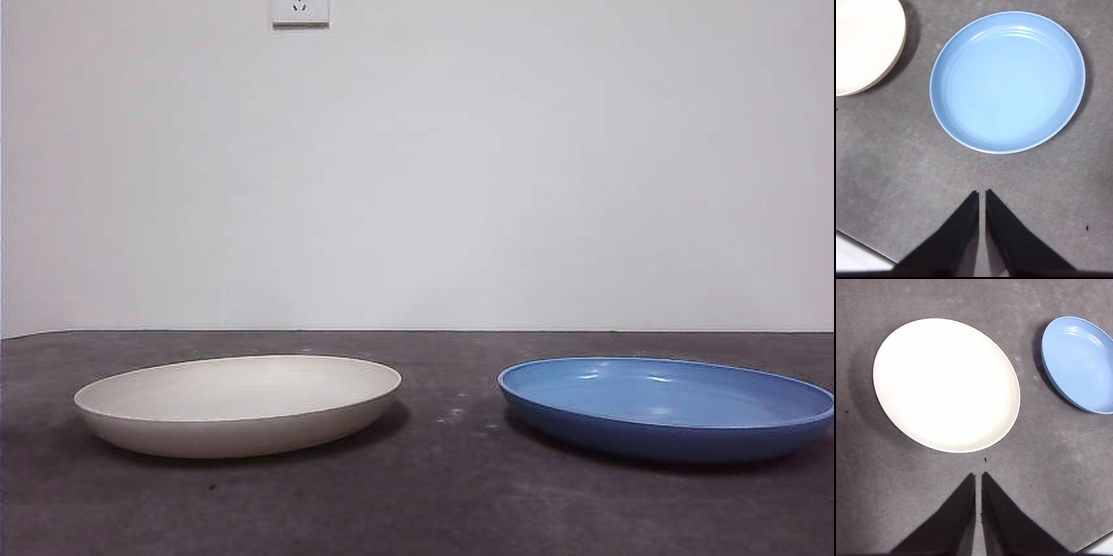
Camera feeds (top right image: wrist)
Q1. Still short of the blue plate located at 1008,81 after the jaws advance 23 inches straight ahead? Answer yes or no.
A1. no

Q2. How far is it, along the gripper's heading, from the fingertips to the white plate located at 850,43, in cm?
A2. 36.9 centimeters

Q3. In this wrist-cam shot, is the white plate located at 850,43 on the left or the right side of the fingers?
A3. left

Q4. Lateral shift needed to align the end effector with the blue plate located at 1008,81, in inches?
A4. right 1.4 inches

